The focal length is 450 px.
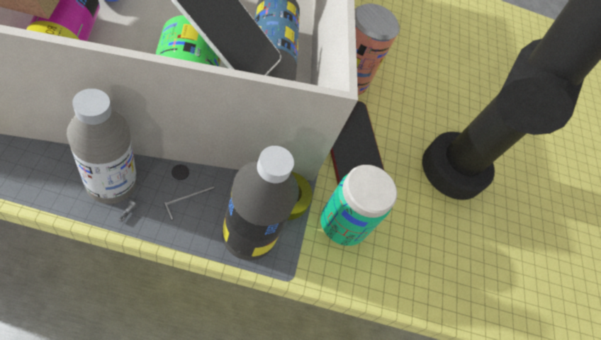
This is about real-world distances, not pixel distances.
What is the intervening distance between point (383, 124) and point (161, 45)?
0.325 metres

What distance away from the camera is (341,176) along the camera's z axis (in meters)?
0.591

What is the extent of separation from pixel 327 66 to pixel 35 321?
92.8cm

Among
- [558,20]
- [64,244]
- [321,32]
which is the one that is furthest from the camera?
[64,244]

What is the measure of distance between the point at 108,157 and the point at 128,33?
277mm

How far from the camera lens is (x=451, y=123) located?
2.292 ft

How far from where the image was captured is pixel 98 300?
3.565 ft

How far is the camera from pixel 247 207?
0.411 m

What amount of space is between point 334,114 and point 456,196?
0.251m

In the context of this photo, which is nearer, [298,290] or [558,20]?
[558,20]

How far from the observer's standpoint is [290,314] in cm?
117.8

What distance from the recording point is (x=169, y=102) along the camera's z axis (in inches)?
18.04

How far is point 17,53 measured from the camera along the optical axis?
40.6cm

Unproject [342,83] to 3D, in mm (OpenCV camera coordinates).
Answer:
(45, -92, 479)

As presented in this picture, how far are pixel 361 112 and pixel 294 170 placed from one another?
0.156 m

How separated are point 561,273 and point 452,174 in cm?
20.0

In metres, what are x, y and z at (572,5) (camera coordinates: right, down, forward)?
(0.248, -0.150, 0.410)

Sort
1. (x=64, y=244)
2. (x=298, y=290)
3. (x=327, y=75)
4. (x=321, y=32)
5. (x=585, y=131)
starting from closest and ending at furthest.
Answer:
1. (x=298, y=290)
2. (x=327, y=75)
3. (x=321, y=32)
4. (x=585, y=131)
5. (x=64, y=244)

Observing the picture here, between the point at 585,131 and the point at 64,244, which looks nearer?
the point at 585,131

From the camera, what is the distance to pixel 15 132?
1.693 ft

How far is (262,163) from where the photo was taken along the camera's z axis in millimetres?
381

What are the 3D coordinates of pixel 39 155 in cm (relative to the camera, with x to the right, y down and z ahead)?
(-30.0, -1.7, 51.7)
